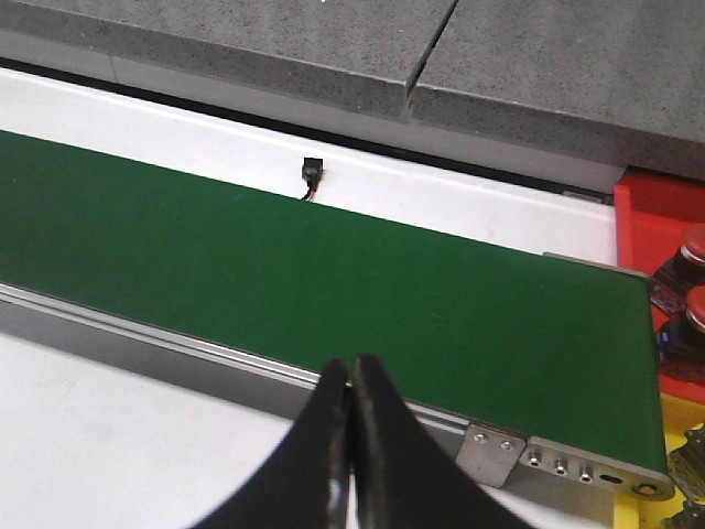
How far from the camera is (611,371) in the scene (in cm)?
34.1

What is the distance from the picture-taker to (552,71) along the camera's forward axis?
55.0 cm

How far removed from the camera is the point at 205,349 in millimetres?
347

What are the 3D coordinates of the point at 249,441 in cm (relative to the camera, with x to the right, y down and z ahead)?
(-6.8, 13.0, 37.3)

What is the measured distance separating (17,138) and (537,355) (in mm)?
465

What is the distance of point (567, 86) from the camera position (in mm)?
530

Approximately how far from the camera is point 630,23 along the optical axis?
641 millimetres

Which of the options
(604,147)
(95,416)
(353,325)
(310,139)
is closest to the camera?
(353,325)

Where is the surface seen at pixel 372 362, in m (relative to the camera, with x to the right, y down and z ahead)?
(0.005, 0.022, 0.108)

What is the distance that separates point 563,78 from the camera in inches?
21.27

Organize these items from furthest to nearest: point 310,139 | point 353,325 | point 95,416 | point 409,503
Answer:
point 310,139, point 95,416, point 353,325, point 409,503

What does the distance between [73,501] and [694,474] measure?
0.389 m

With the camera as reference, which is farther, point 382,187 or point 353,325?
point 382,187

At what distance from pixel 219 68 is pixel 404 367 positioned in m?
0.403

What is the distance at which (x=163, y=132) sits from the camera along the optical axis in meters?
0.613

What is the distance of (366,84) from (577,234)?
0.251 m

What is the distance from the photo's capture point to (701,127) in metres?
0.489

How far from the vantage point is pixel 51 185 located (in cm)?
44.1

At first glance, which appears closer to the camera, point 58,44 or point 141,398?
point 141,398

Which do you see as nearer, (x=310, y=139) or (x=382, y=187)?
(x=382, y=187)

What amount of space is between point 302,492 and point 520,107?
49.4cm

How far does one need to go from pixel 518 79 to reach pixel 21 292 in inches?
18.24

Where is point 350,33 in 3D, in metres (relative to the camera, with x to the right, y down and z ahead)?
(0.002, -0.236, 0.589)
